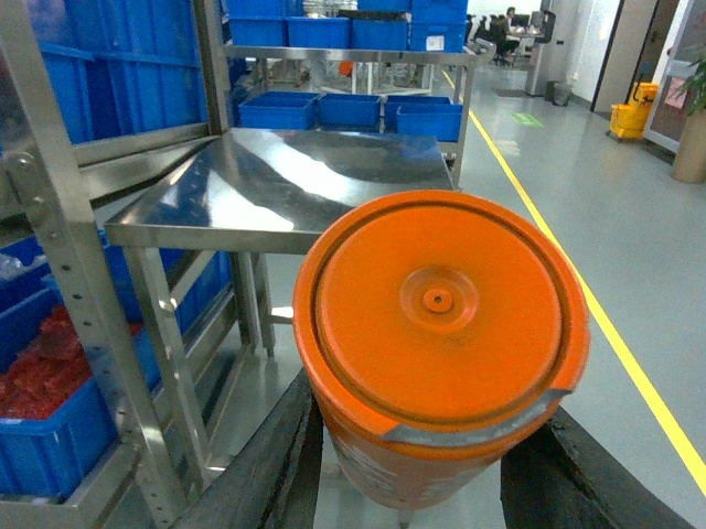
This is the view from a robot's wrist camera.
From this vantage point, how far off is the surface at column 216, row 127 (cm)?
Approximately 111.9 cm.
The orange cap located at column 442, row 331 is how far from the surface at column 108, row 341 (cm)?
Approximately 73.7 cm.
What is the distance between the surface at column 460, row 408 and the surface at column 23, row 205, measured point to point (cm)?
Approximately 66.3 cm.
